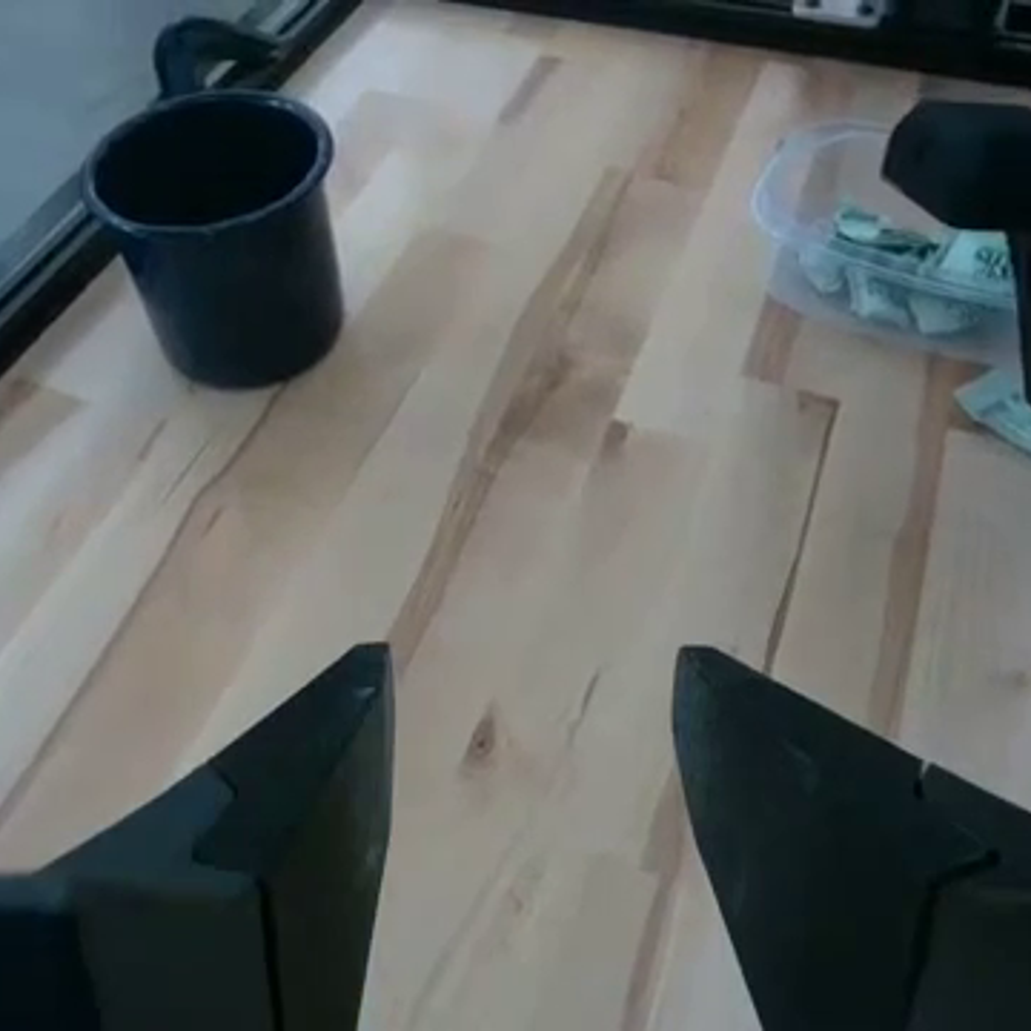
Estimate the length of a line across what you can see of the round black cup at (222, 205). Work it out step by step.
Actual size ~ 9.5 cm
Endpoints: (123, 257), (334, 148)
Apparent size = sqrt((334 - 123)**2 + (257 - 148)**2) = 237 px
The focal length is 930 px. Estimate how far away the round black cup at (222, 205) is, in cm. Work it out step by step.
Distance from the camera = focal length * actual size / apparent size = 930 * 9.5 / 237 = 37.3 cm
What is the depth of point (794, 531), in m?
0.36
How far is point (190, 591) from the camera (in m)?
0.35
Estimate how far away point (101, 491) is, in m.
0.39
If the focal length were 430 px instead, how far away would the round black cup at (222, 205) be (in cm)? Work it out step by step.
Distance from the camera = focal length * actual size / apparent size = 430 * 9.5 / 237 = 17.2 cm
